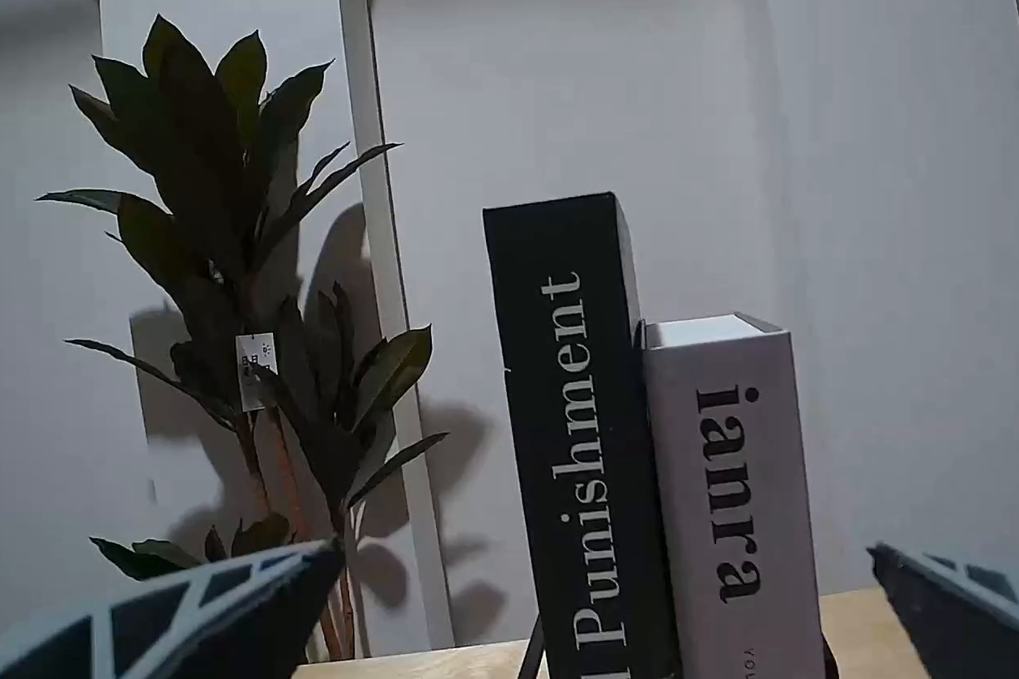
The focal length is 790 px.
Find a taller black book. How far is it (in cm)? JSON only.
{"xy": [555, 255], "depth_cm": 23.3}
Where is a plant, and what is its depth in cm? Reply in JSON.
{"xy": [217, 143], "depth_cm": 116.0}
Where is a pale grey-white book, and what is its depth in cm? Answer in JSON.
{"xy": [721, 377], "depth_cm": 24.2}
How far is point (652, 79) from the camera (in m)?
1.63
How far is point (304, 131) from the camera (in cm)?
142.9
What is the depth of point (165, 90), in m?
1.10
